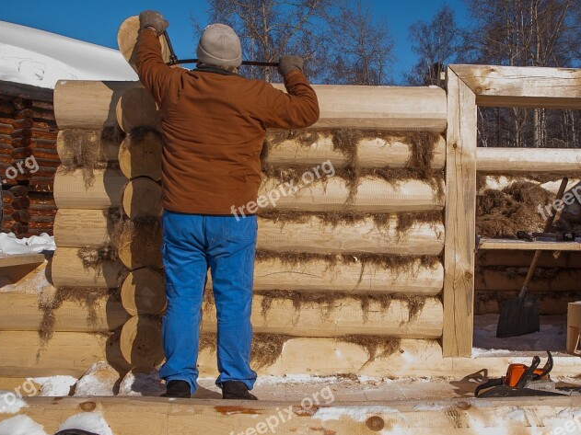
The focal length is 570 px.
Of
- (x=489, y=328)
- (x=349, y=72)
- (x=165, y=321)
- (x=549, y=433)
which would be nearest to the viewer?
(x=549, y=433)

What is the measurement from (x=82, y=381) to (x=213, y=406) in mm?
1841

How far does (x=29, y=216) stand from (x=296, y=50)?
10178mm

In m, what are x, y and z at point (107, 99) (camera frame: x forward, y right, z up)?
(4.25, -1.36, 0.87)

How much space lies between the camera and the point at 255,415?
2513 millimetres

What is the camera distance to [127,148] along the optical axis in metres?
4.03

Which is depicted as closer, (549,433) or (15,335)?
(549,433)

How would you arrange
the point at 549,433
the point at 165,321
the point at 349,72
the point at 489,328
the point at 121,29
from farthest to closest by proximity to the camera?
the point at 349,72, the point at 489,328, the point at 121,29, the point at 165,321, the point at 549,433

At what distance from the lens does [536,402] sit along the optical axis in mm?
2546

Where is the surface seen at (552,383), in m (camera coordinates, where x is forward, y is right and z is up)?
(3.47, 1.61, -1.02)

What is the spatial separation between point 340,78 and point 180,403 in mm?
23391

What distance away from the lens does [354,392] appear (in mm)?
3797

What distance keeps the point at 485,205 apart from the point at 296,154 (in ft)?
10.8

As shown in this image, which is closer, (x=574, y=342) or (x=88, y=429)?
(x=88, y=429)

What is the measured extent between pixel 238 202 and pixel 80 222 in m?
1.64

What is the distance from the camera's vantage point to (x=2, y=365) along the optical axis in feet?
14.2

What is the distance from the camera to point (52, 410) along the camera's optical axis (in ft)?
8.36

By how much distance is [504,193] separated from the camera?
6.63 metres

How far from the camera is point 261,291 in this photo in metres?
4.26

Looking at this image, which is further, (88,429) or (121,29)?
(121,29)

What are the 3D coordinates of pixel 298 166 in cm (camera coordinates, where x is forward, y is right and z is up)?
(427, 6, 38)

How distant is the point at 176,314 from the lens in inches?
124

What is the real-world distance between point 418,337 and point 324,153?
1.55m
